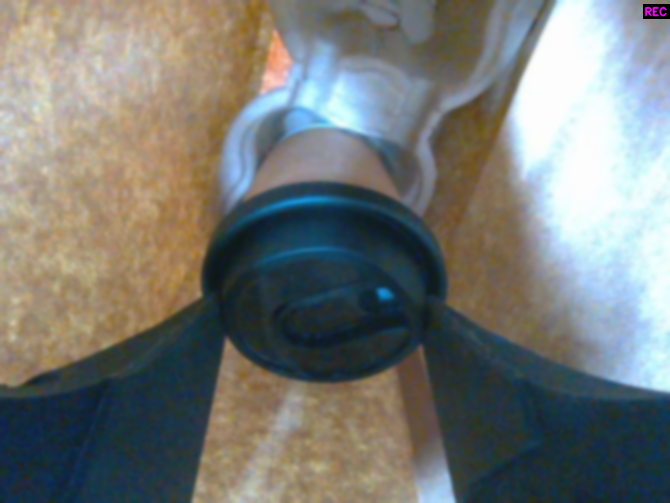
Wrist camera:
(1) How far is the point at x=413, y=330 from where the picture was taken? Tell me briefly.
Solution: Around 0.13 meters.
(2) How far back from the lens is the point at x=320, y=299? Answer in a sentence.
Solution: It's roughly 0.13 meters from the lens.
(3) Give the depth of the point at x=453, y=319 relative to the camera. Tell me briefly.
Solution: Looks like 0.12 meters.
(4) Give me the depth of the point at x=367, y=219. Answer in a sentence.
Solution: It's about 0.13 meters away.
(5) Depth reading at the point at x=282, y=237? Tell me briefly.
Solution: About 0.12 meters from the camera.
